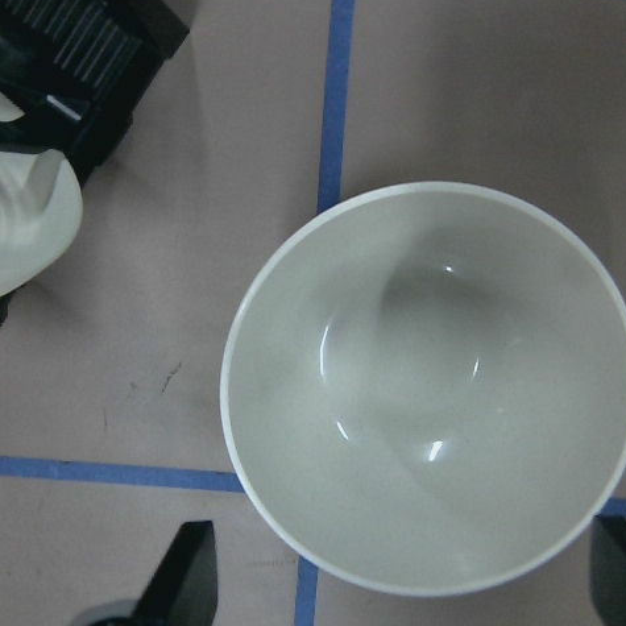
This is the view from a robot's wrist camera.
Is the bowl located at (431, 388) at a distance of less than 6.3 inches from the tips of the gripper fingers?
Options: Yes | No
Yes
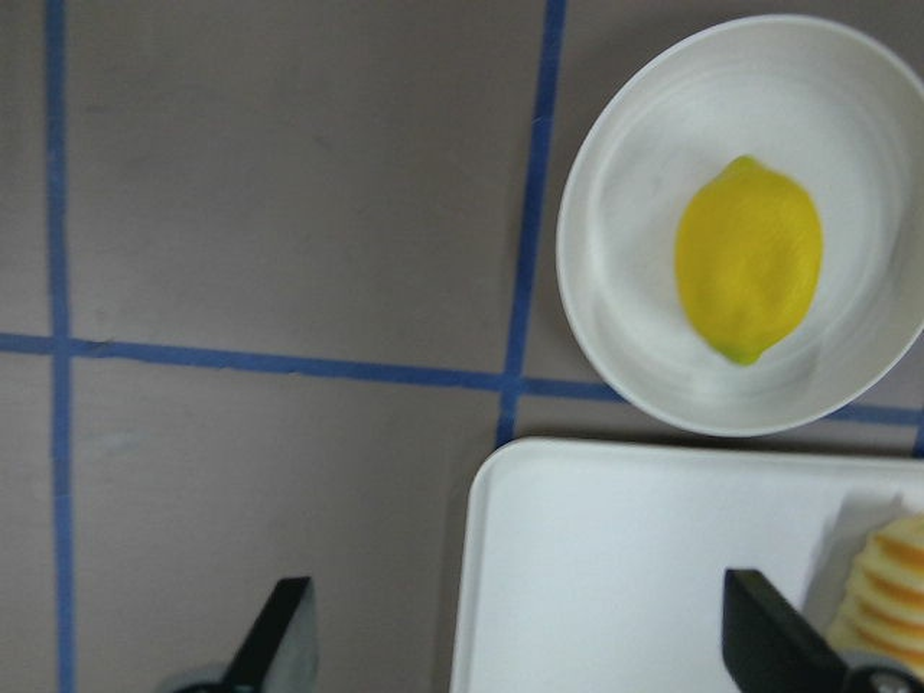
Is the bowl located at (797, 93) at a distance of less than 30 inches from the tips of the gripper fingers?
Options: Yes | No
Yes
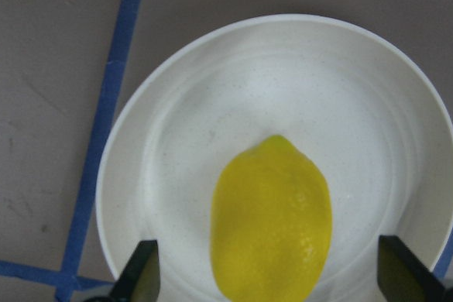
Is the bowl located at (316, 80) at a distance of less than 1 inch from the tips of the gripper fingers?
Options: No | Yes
No
